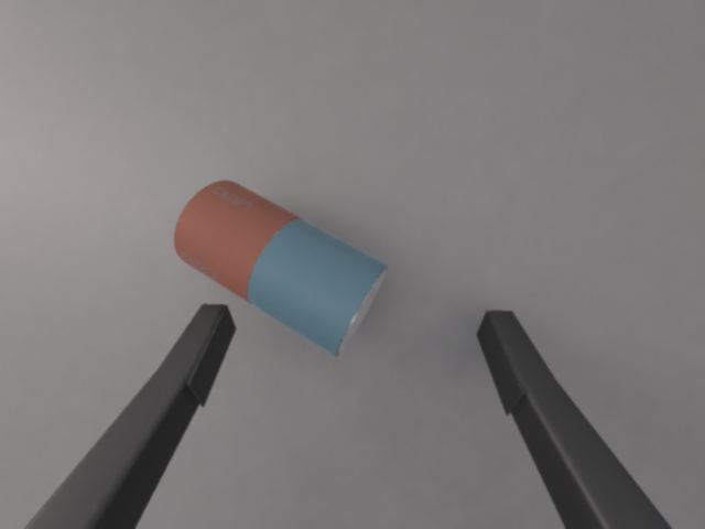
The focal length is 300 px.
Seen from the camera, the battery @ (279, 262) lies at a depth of 8 centimetres.
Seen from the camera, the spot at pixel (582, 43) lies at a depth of 10 centimetres.
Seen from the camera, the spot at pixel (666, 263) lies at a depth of 9 centimetres.
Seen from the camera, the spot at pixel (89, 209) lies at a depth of 14 centimetres.
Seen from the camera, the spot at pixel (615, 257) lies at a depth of 9 centimetres.
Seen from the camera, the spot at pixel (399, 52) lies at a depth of 11 centimetres.
